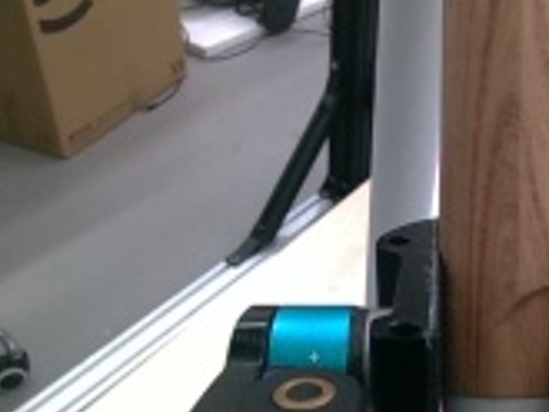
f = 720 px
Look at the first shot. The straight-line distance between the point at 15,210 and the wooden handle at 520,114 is 1.79 meters.
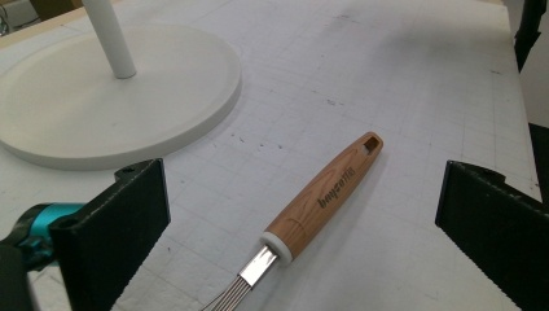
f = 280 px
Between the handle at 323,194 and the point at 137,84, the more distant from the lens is the point at 137,84.
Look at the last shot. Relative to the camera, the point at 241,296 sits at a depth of 0.14 meters.
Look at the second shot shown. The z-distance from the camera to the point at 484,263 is 0.07 meters.
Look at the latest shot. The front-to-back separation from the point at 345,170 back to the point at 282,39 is 0.16 meters.
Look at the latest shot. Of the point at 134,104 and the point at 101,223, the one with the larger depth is the point at 134,104.
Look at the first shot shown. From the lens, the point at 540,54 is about 0.09 meters away.
